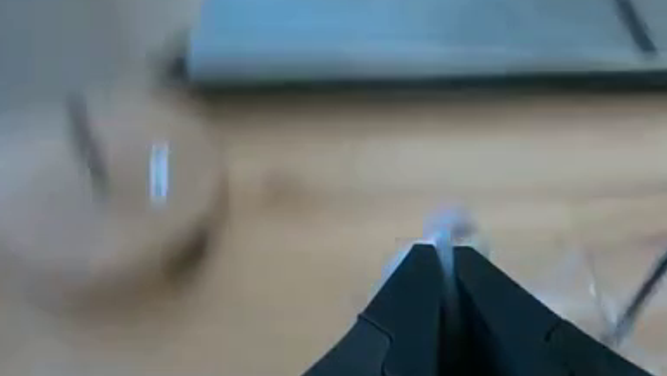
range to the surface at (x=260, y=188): 40.0 cm.
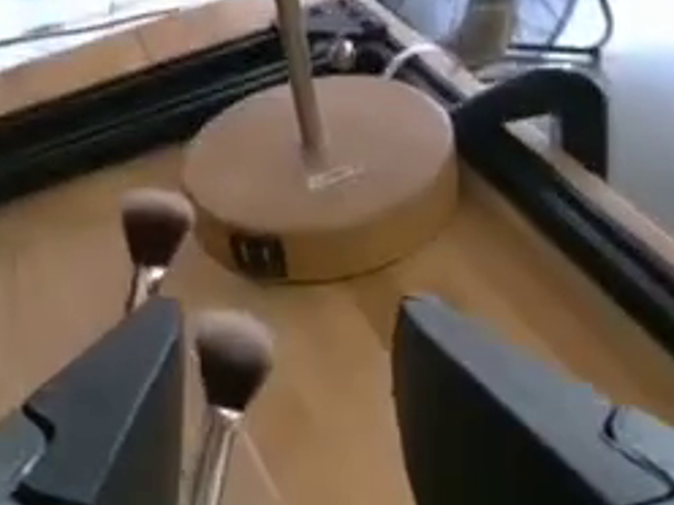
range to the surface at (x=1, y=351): 41.2 cm.
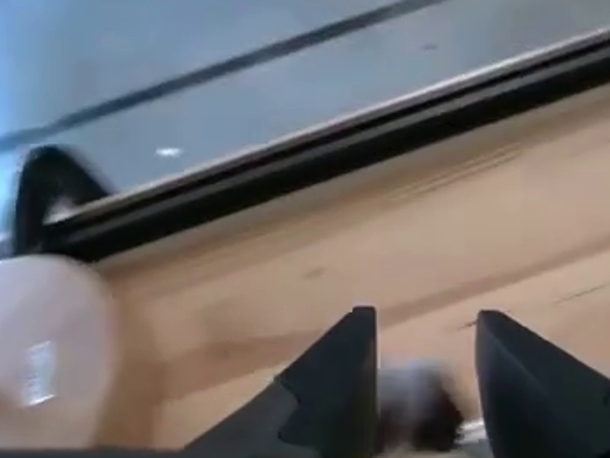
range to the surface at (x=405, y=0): 182.4 cm.
